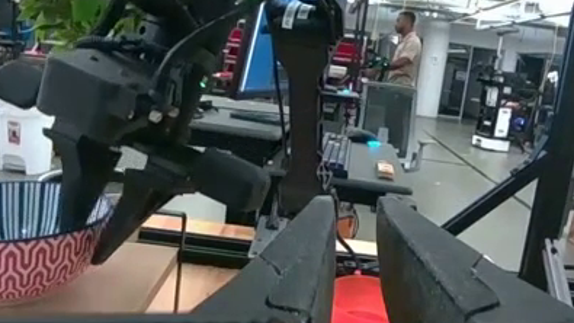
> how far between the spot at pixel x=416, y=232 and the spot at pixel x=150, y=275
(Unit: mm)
336
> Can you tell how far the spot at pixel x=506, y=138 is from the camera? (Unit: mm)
5236
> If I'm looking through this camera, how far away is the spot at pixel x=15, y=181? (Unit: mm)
391
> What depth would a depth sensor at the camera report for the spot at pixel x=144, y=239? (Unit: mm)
777
